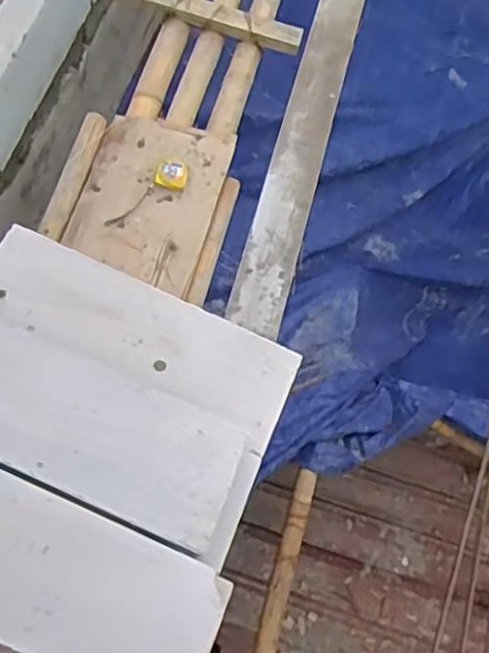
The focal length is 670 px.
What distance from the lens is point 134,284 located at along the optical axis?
1185 millimetres

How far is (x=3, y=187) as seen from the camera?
1450 mm

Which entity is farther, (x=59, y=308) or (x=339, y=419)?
(x=339, y=419)

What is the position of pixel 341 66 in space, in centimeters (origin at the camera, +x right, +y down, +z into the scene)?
(22.6, -60.6, 152.7)

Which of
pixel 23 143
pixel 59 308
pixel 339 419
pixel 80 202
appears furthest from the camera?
pixel 339 419

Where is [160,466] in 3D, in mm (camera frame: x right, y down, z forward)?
(-128, 206, 1041)

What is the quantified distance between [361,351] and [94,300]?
1670mm

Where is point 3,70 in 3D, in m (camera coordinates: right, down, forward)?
(-0.505, -0.536, 1.326)

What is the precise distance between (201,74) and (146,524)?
994mm

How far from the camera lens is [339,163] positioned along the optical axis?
286.6 cm

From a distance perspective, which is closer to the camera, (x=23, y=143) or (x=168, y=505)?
(x=168, y=505)

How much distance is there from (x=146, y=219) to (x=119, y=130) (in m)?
0.206

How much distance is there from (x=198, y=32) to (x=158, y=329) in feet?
2.530

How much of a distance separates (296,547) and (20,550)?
149.7 cm

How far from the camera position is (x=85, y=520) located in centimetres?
98.0

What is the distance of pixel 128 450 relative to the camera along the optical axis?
1.038 m

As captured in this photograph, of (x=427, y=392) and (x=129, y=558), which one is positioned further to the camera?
(x=427, y=392)

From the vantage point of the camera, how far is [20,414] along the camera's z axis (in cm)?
102.4

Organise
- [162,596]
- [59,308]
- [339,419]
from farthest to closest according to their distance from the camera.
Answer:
[339,419] → [59,308] → [162,596]

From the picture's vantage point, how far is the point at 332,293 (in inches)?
100.81

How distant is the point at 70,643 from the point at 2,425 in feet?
1.014

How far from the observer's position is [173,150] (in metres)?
1.394

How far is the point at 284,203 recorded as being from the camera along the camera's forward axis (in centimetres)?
140.2
